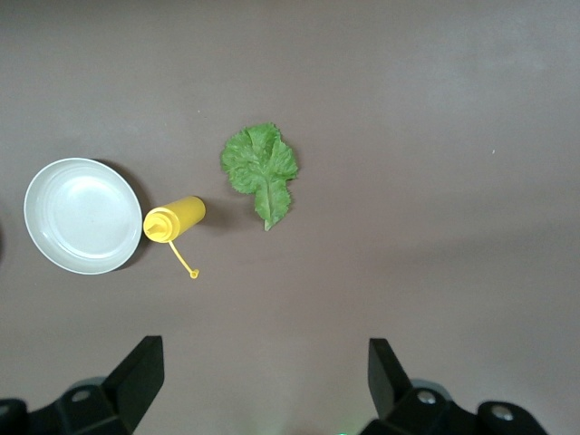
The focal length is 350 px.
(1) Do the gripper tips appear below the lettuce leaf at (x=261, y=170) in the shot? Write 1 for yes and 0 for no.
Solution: 1
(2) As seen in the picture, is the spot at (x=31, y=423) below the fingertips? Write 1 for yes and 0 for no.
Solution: 1
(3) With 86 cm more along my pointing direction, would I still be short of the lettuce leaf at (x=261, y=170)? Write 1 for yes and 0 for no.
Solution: 0
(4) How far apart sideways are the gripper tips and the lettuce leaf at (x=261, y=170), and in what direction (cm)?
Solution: left 3.5 cm
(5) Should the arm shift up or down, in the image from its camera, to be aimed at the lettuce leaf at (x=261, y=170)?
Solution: up
